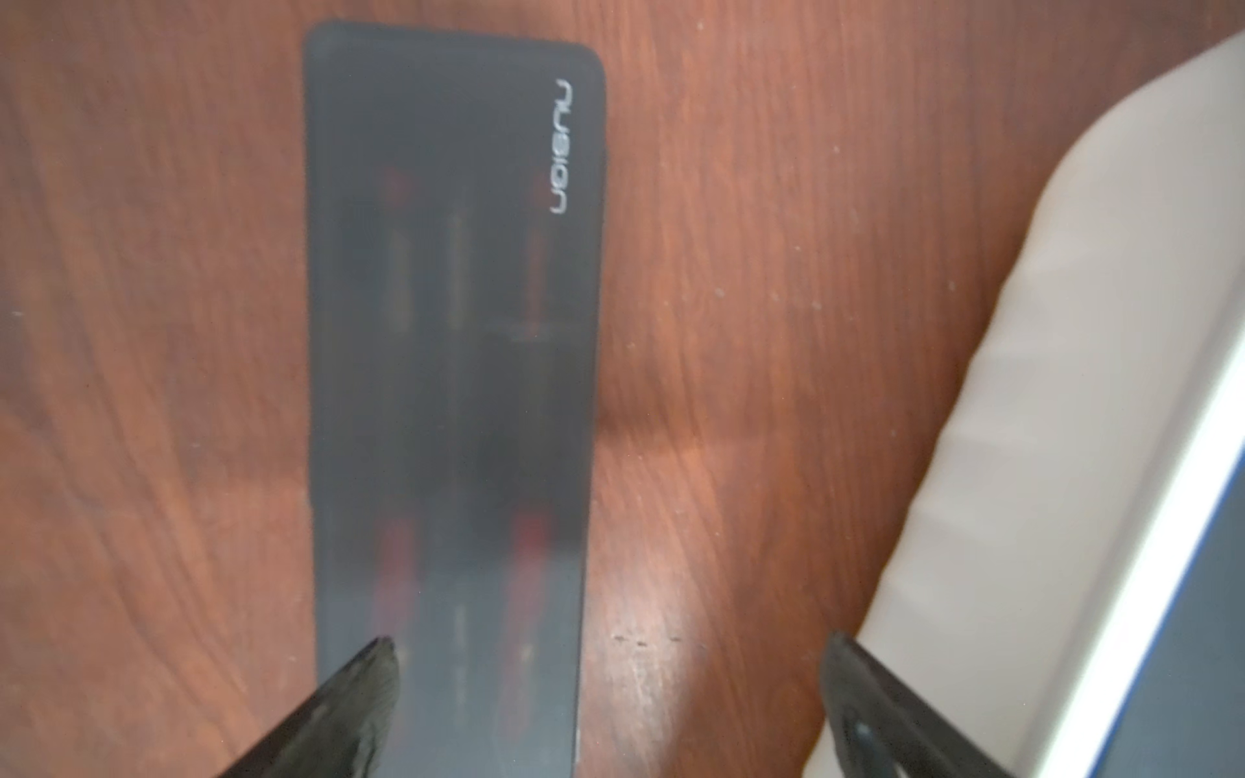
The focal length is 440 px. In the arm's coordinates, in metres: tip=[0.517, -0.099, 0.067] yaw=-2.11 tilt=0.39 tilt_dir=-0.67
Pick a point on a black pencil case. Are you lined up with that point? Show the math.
Black pencil case: at (450, 337)
Going straight down, the gripper lands at: (606, 554)
Offset right in the image ≈ -0.039 m
Offset up in the image ≈ 0.064 m
Image right, in the arm's axes = (cos(yaw), sin(yaw)) = (cos(-2.11), sin(-2.11)) = (-0.513, -0.858)
Image up, in the arm's axes = (-sin(yaw), cos(yaw)) = (0.858, -0.513)
Move = offset right * image right + offset up * image up = -0.039 * (-0.513, -0.858) + 0.064 * (0.858, -0.513) = (0.075, 0.001) m
Goal = tip + move = (0.517, -0.099) + (0.075, 0.001) = (0.592, -0.098) m
Length of the move = sqrt(0.075^2 + 0.001^2) = 0.075 m
Lined up (within 0.02 m)? 0.075 >= 0.02, so no
